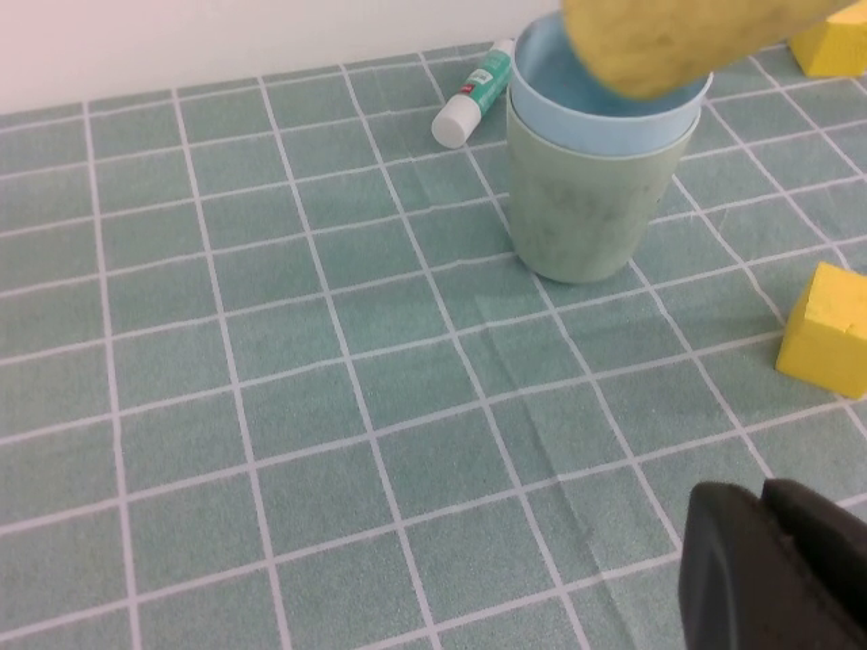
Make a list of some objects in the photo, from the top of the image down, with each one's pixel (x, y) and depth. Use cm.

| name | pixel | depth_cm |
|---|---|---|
| yellow object | [835, 46] | 48.6 |
| blue cup | [554, 95] | 34.3 |
| green glue stick | [459, 117] | 44.5 |
| green cup | [575, 217] | 34.4 |
| yellow object | [825, 337] | 33.4 |

